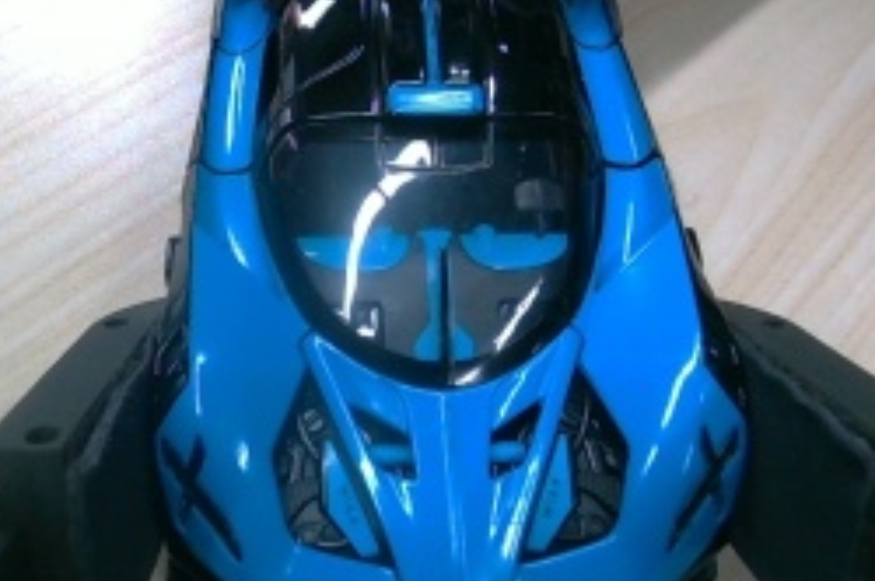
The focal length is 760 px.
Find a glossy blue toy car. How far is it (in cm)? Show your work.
Pixel: (453, 439)
Edges: (173, 297), (708, 297)
Span in pixels = 708 - 173 = 535 px
Physical span ≈ 5.5 cm
Distance from the camera = focal length · physical span / span in pixels = 760 · 5.5 / 535 = 7.8 cm
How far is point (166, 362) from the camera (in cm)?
7.8
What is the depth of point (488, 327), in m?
0.08
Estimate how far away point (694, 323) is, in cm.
7.6
